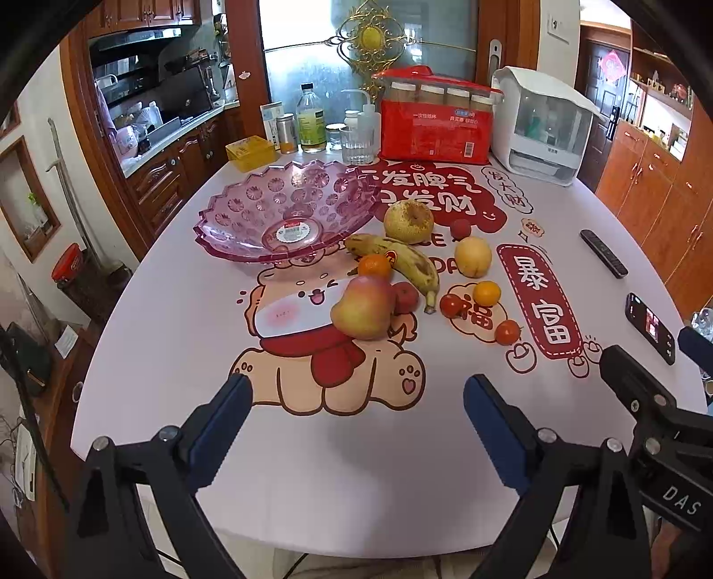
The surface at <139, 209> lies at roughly 94.4 cm from the camera.
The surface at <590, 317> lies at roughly 29.4 cm from the camera.
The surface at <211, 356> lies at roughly 28.4 cm from the camera.
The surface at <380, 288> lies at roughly 26.4 cm from the camera.
